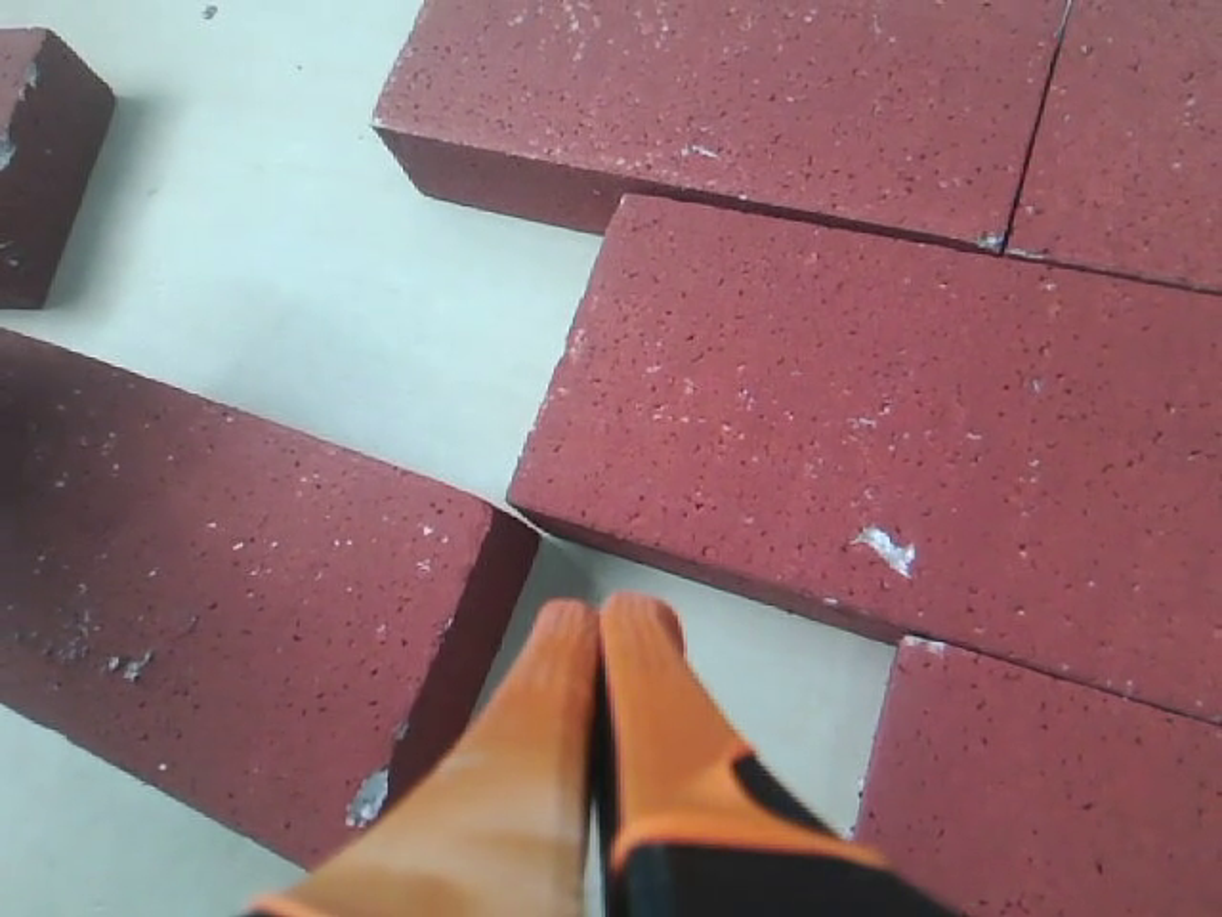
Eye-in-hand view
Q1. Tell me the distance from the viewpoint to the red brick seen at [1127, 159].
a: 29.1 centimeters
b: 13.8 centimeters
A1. a

